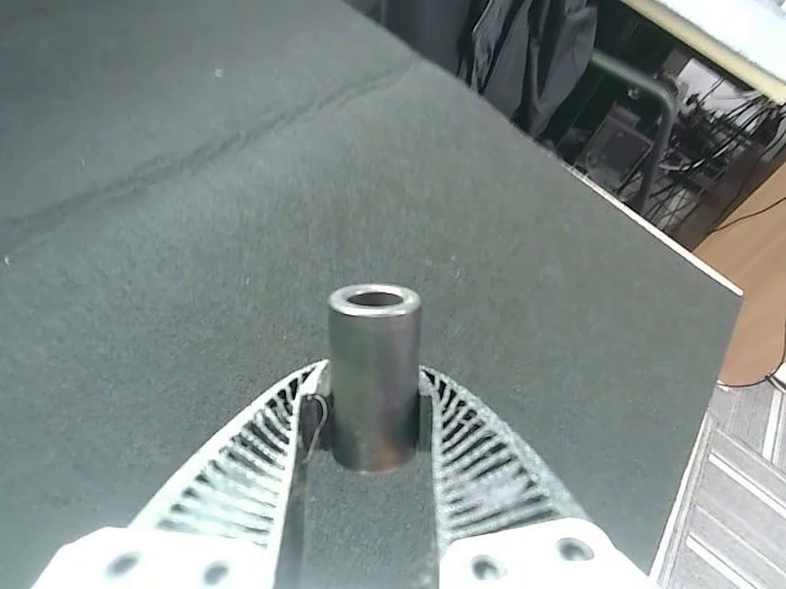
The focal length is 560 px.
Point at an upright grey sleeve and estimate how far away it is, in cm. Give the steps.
Pixel: (373, 331)
Edges: (375, 284), (375, 471)
Apparent size = 471 − 284 = 187 px
Actual size ≈ 4.2 cm
Depth = focal length × actual size ÷ apparent size = 560 × 4.2 ÷ 187 = 12.6 cm
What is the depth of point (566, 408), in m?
0.289
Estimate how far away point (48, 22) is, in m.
0.352
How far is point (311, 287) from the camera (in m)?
0.286
